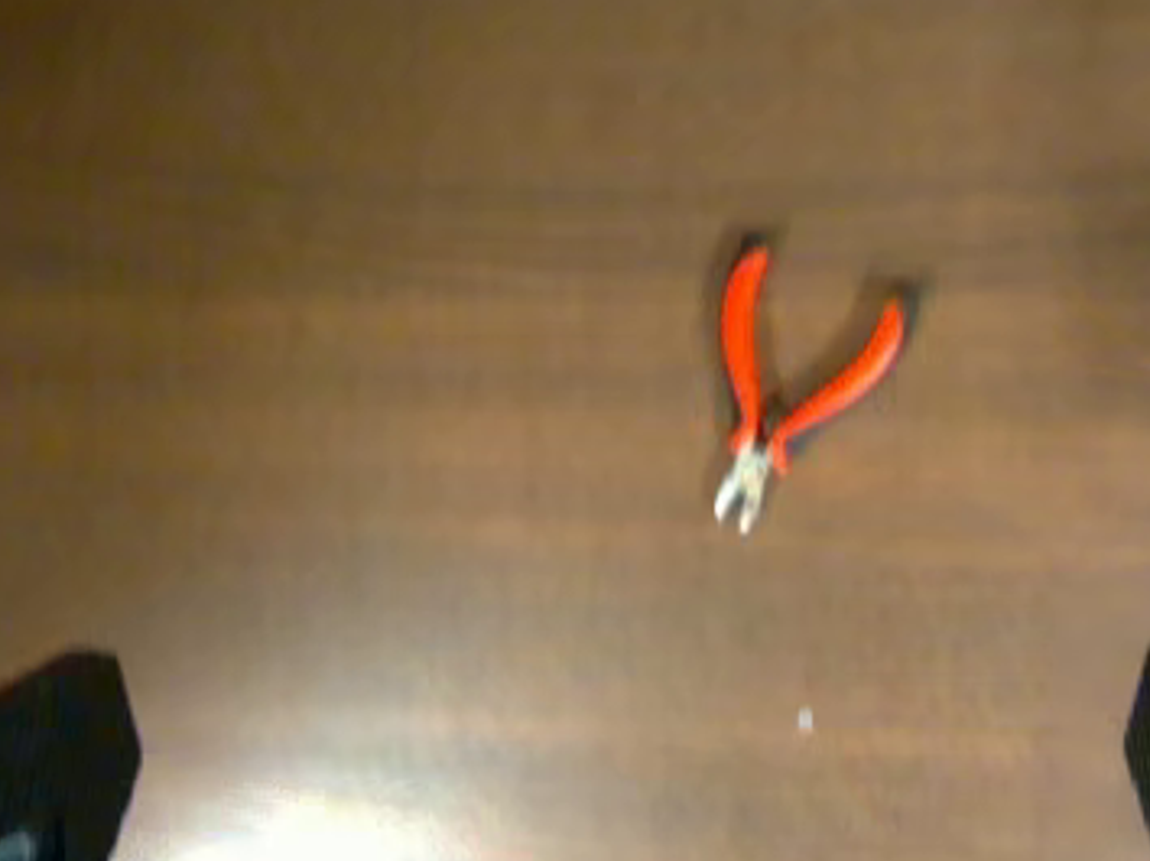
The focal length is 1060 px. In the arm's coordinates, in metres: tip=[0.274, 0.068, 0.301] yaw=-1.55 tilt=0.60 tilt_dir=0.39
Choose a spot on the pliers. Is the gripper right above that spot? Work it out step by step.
Pliers: at (771, 433)
Spot straight below the gripper: (838, 503)
Gap right in the image ≈ -0.024 m
Gap up in the image ≈ 0.027 m
Image right, in the arm's axes = (cos(yaw), sin(yaw)) = (cos(-1.55), sin(-1.55)) = (0.021, -1.000)
Image up, in the arm's axes = (-sin(yaw), cos(yaw)) = (1.000, 0.021)
Move = gap right × image right + gap up × image up = -0.024 × (0.021, -1.000) + 0.027 × (1.000, 0.021) = (0.026, 0.025) m
New position = tip + move = (0.274, 0.068) + (0.026, 0.025) = (0.300, 0.093) m
Length of the move = √(0.026² + 0.025²) = 0.036 m
Lined up (within 0.02 m)? 0.036 ≥ 0.02, so no
